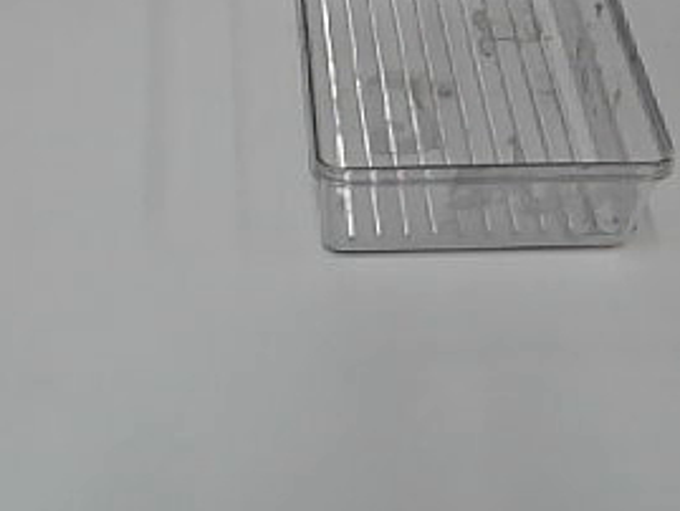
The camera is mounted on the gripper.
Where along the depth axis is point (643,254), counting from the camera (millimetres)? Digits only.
489
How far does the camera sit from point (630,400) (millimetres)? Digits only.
442
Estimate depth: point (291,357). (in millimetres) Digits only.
446
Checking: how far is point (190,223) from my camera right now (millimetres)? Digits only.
486
